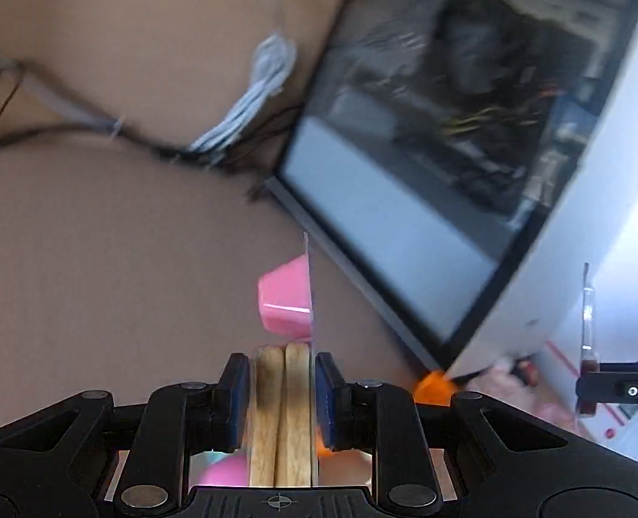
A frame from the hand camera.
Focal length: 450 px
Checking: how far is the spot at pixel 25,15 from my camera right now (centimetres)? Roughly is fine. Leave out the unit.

40

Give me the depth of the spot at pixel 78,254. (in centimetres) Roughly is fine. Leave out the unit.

38

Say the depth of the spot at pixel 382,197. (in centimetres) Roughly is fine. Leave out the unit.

49

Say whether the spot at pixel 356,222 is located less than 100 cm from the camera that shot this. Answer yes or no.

Yes

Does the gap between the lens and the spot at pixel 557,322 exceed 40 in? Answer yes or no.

No

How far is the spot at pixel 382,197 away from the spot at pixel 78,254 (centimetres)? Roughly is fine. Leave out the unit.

32

